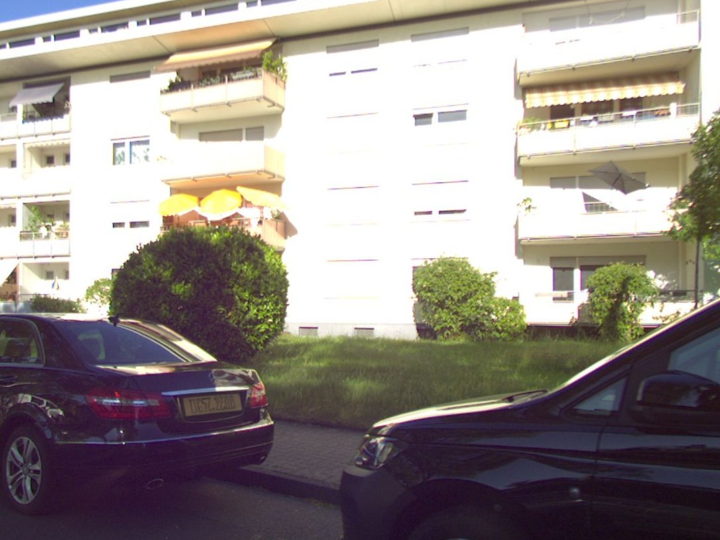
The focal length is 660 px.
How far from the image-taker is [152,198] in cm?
2736

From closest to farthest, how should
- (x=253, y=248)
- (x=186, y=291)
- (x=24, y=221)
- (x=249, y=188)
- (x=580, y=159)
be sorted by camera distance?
(x=186, y=291) → (x=253, y=248) → (x=580, y=159) → (x=249, y=188) → (x=24, y=221)

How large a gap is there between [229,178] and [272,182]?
1831 millimetres

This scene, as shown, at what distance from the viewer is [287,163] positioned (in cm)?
2630

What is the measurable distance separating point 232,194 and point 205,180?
66.5 inches

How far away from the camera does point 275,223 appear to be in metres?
25.5

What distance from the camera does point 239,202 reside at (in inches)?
983

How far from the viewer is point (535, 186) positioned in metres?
24.9

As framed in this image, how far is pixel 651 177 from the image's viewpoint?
2432 centimetres

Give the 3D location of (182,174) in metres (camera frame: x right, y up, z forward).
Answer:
(-7.16, 3.74, 25.81)

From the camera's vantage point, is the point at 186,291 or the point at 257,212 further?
the point at 257,212

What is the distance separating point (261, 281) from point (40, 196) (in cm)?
2099

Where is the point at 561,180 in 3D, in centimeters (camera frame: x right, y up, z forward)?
(688, 305, 2487)

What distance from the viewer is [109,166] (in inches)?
1101

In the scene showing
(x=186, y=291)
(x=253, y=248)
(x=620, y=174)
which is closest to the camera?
(x=186, y=291)

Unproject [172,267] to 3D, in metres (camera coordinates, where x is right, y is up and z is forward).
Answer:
(-3.44, 0.05, 11.68)

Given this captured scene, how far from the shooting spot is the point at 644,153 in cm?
2377

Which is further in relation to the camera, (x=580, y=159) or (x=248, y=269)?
(x=580, y=159)

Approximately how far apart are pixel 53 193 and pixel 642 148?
23.3 metres

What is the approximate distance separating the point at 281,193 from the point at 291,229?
5.23 feet

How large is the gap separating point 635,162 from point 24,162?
25230mm

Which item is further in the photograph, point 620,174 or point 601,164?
point 601,164

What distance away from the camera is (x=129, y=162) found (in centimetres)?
2814
